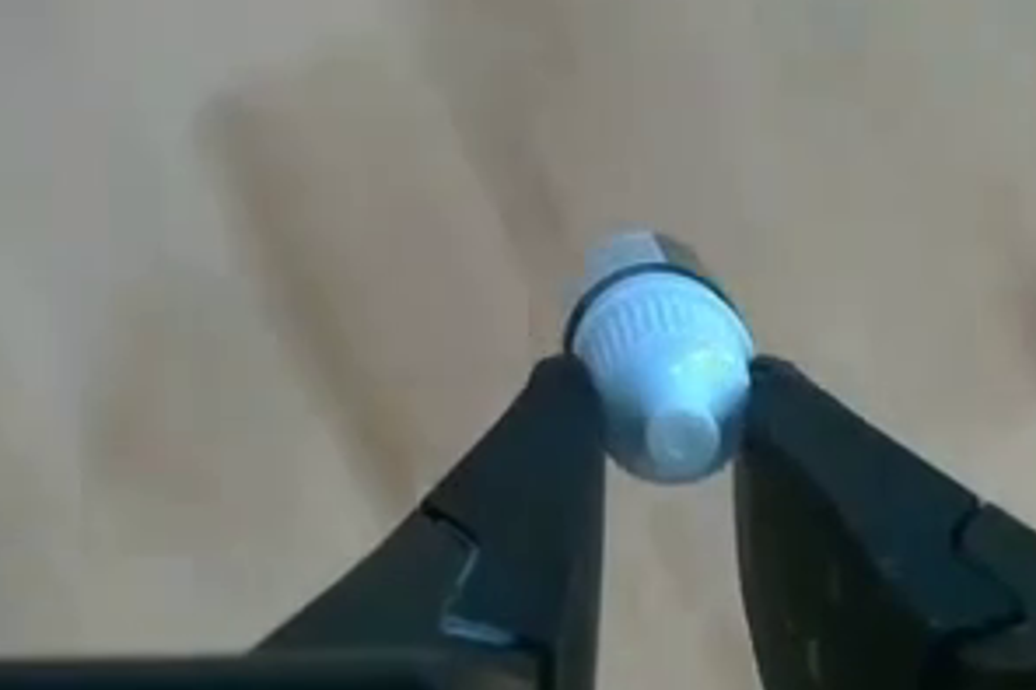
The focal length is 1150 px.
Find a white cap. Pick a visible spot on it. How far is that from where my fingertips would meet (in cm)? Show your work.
Where the fingertips would meet: at (690, 422), depth ~ 10.9 cm
White cap: at (659, 334), depth ~ 10.1 cm
Forward = object depth - fingertip depth = 10.1 - 10.9 = -0.8 cm
Right of the fingertips ~ -0.3 cm
Down from the fingertips ~ -0.9 cm
Distance = sqrt(forward**2 + right**2 + down**2) = sqrt((-0.8)**2 + (-0.3)**2 + (-0.9)**2) = 1.2 cm
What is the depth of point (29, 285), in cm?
18.7
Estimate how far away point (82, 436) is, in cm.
18.9
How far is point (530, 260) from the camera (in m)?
0.20
